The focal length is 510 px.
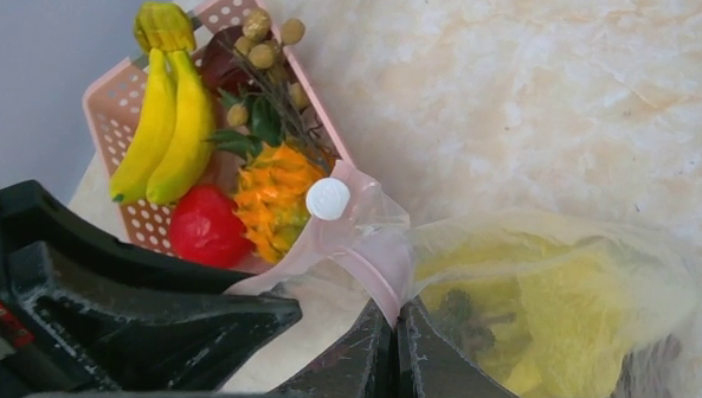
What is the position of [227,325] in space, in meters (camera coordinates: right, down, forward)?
(-0.052, 0.054, 0.222)

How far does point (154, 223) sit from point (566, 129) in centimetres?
38.8

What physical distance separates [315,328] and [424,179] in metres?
0.168

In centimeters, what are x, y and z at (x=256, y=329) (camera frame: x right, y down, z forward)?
(-4.2, 5.9, 23.4)

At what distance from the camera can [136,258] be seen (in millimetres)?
217

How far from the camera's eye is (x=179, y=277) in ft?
0.745

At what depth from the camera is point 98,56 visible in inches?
26.73

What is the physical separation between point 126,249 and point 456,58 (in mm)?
370

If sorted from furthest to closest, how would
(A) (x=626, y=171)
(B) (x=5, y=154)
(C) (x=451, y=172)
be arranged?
(B) (x=5, y=154) → (C) (x=451, y=172) → (A) (x=626, y=171)

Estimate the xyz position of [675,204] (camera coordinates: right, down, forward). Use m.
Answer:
(0.256, 0.004, 0.376)

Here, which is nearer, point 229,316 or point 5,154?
point 229,316

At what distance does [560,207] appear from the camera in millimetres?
410

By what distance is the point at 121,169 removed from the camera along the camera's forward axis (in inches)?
18.48

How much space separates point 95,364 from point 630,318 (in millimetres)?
304

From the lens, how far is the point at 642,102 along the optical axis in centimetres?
41.1

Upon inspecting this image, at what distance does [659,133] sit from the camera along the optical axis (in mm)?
397

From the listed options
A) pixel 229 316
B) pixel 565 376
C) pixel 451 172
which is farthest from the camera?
pixel 451 172

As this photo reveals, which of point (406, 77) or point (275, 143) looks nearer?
point (275, 143)

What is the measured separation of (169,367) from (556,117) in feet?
1.199

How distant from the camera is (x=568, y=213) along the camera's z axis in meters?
0.406

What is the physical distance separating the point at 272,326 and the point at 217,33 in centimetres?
36.4

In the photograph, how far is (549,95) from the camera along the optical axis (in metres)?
0.444

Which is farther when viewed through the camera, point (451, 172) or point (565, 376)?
point (451, 172)
